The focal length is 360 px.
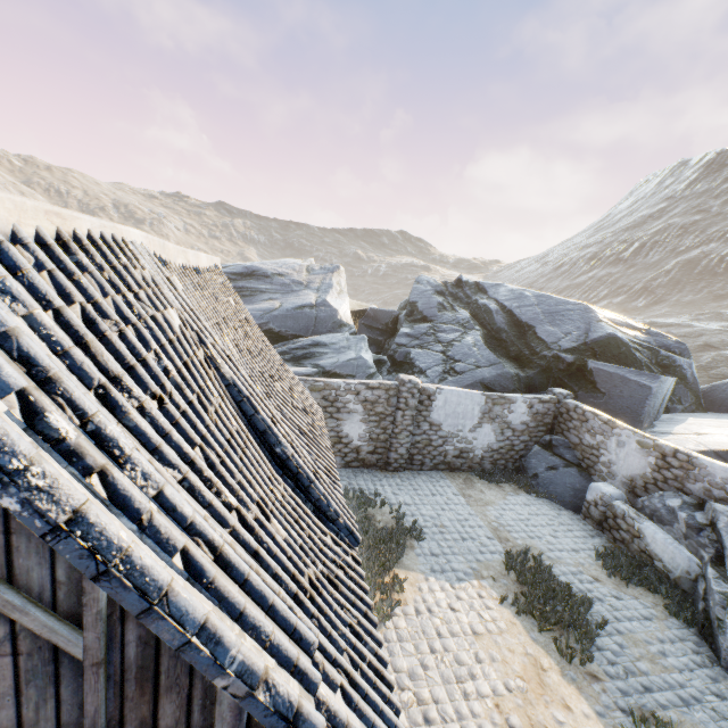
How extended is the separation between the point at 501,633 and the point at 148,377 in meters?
7.83

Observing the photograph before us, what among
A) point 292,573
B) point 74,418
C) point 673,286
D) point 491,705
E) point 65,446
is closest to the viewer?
point 65,446

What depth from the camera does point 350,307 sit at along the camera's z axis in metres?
25.4

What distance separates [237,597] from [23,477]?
0.96 meters

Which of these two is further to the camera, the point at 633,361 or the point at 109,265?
the point at 633,361

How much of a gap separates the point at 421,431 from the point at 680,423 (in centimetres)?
1017

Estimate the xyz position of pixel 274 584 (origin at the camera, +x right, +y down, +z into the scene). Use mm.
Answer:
(-498, 1227, 2029)

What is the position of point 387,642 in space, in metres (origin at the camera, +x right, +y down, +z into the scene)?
(0.40, 4.83, 6.32)

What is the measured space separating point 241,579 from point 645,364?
1934cm

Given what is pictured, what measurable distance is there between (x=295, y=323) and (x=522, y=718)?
17058 mm

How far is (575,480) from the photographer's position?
11992 mm

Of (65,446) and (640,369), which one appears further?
(640,369)

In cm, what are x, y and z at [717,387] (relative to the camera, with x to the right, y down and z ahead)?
(1625, 107, 1675)

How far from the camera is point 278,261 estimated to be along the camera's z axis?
26.7m

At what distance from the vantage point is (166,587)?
127 cm

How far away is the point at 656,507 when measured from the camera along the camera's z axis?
9.52 metres

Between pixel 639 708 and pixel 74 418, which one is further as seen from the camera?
pixel 639 708

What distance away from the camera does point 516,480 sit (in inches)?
498

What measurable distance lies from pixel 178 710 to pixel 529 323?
60.5 feet

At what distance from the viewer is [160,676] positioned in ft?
5.88

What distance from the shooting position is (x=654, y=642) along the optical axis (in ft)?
23.3

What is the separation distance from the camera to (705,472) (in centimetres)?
899

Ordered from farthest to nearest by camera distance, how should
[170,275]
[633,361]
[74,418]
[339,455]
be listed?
[633,361] > [339,455] > [170,275] > [74,418]
